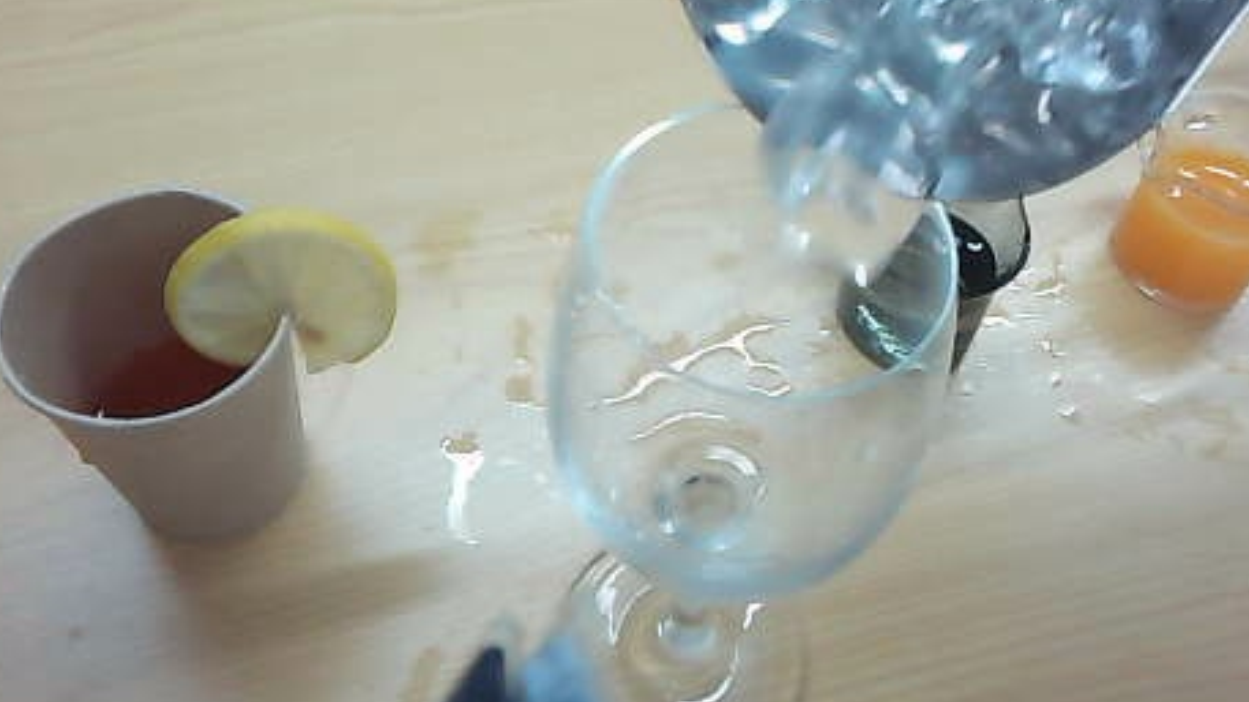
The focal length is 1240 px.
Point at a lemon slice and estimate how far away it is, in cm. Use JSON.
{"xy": [271, 266], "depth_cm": 32.1}
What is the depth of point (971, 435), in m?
0.42
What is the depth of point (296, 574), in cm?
37.7
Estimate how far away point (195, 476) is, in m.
0.34
